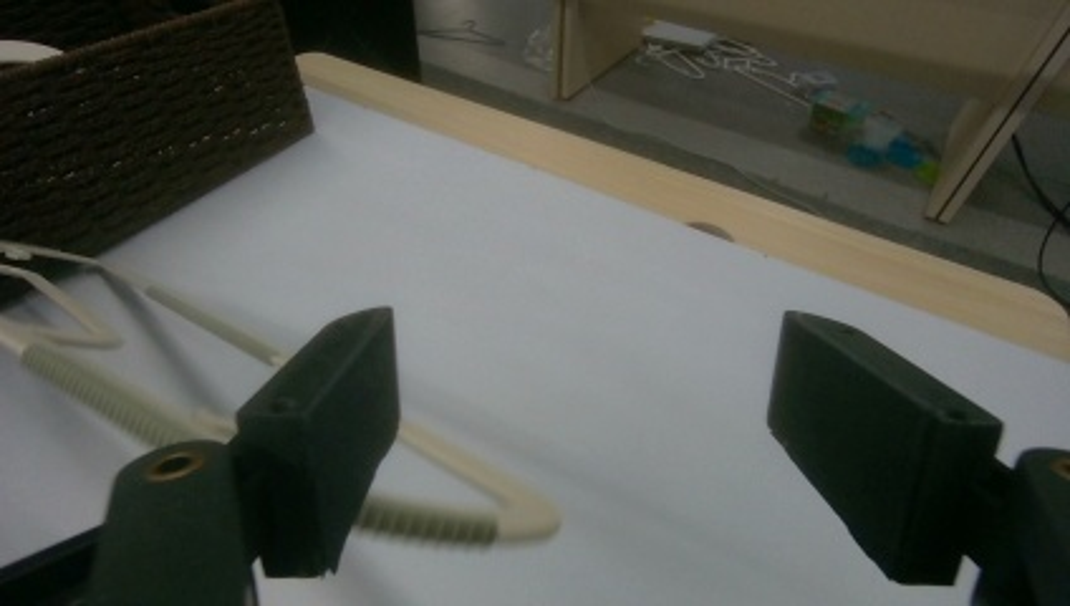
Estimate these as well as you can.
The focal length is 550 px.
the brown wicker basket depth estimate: 37.6 cm
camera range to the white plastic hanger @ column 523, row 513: 26.4 cm
